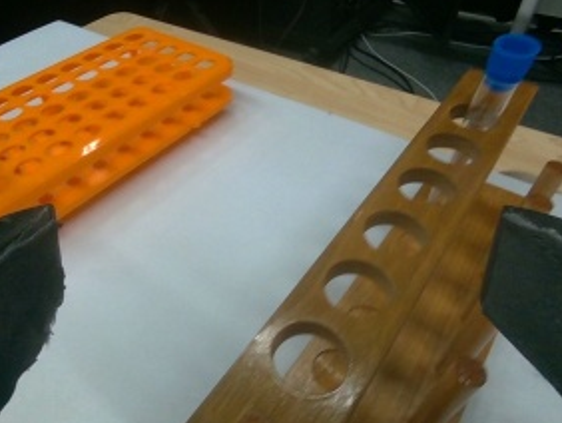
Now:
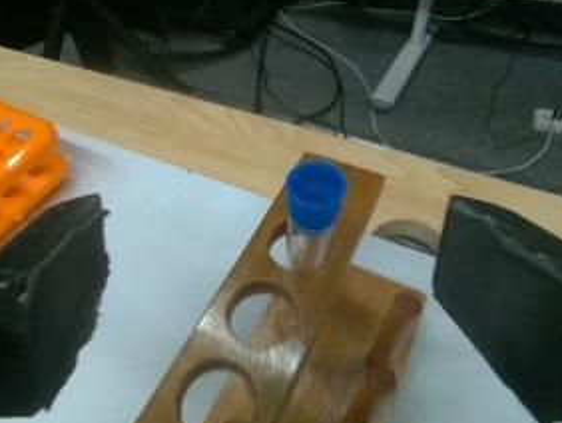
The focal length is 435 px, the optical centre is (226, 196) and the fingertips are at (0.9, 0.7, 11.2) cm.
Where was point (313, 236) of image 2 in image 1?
[500, 91]
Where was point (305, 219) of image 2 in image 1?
[502, 69]
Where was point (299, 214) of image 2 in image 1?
[499, 64]
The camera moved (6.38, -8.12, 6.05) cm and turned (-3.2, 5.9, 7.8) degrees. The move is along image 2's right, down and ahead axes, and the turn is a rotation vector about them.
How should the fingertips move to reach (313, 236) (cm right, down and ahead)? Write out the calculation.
Match in image 1: (500, 91)
Lens distortion: small
Without the rotation = (500, 91) rotated by (3.2, -5.9, -7.8) degrees = (428, 39)
Disparity in y = 39 − 236 = -197 px
Pixels from centre = 39 − 196 = -157 px
Depth = (focal length × move down − pixels from centre × move ahead) / disparity = (435 × (-8.12) − (-157) × 6.05) / (-197) = (-3532.2 − (-949.85)) / (-197) = -2582.35 / (-197) = 13.1 cm
Right of the camera = (x − centre x) × depth / focal length = (313 − 226) × 13.1 / 435 = 2.6 cm
Down from the camera = (y − centre y) × depth / focal length = (236 − 196) × 13.1 / 435 = 1.2 cm
From the fingertips = (right, down, depth) − fingertips = (2.6, 1.2, 13.1) − (0.9, 0.7, 11.2) = (1.7, 0.5, 1.9) cm
Would the fingertips close on that exact spot? no
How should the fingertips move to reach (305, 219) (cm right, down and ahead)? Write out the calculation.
Match in image 1: (502, 69)
Lens distortion: small
Without the rotation = (502, 69) rotated by (3.2, -5.9, -7.8) degrees = (427, 18)
Disparity in y = 18 − 219 = -201 px
Pixels from centre = 18 − 196 = -178 px
Depth = (focal length × move down − pixels from centre × move ahead) / disparity = (435 × (-8.12) − (-178) × 6.05) / (-201) = (-3532.2 − (-1076.9)) / (-201) = -2455.3 / (-201) = 12.2 cm
Right of the camera = (x − centre x) × depth / focal length = (305 − 226) × 12.2 / 435 = 2.2 cm
Down from the camera = (y − centre y) × depth / focal length = (219 − 196) × 12.2 / 435 = 0.6 cm
From the fingertips = (right, down, depth) − fingertips = (2.2, 0.6, 12.2) − (0.9, 0.7, 11.2) = (1.3, -0.1, 1.0) cm
Would the fingertips close on that exact spot? maybe
